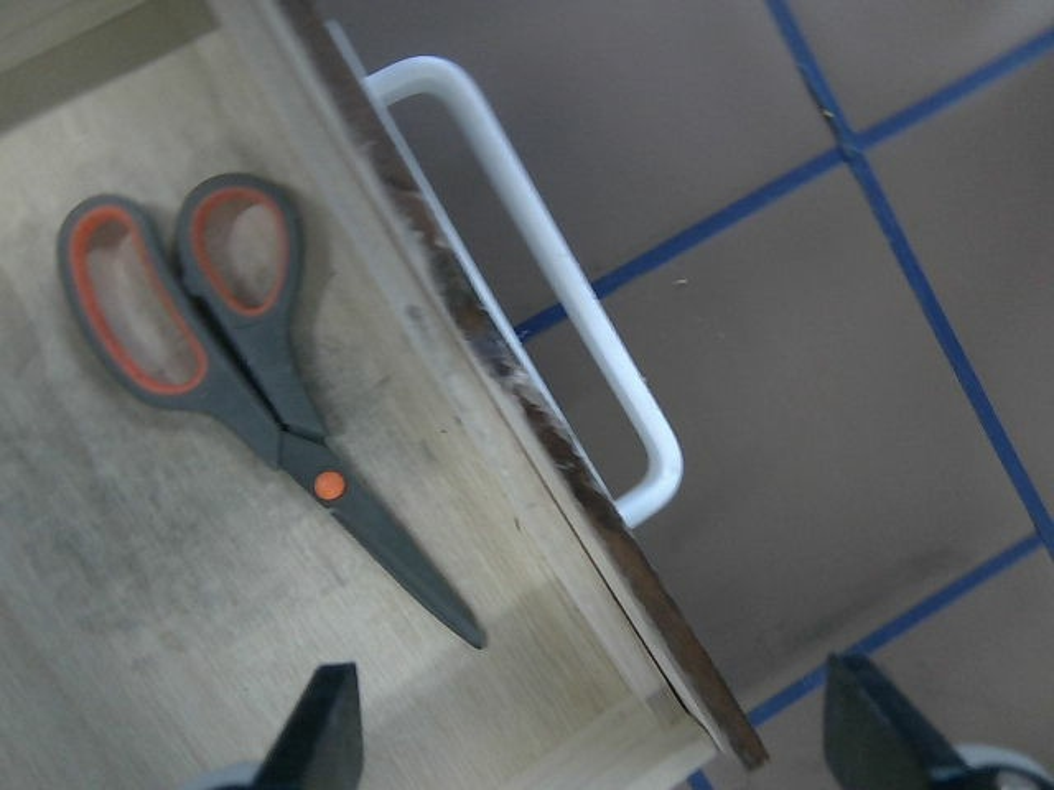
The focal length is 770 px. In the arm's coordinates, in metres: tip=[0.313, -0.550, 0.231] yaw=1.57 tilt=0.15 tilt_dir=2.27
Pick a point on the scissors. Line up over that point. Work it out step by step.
Scissors: pixel (218, 325)
Spot straight below the gripper: (528, 555)
Offset right in the picture ≈ -0.103 m
Offset up in the picture ≈ 0.083 m
Picture right, in the arm's axes = (cos(yaw), sin(yaw)) = (cos(1.57), sin(1.57)) = (0.001, 1.000)
Picture up, in the arm's axes = (-sin(yaw), cos(yaw)) = (-1.000, 0.001)
Move = offset right · picture right + offset up · picture up = -0.103 · (0.001, 1.000) + 0.083 · (-1.000, 0.001) = (-0.083, -0.103) m
New position = tip + move = (0.313, -0.550) + (-0.083, -0.103) = (0.230, -0.653) m
Distance to move = √((-0.083)² + (-0.103)²) = 0.132 m
Lined up before moving (within 0.02 m)? 0.132 ≥ 0.02, so no
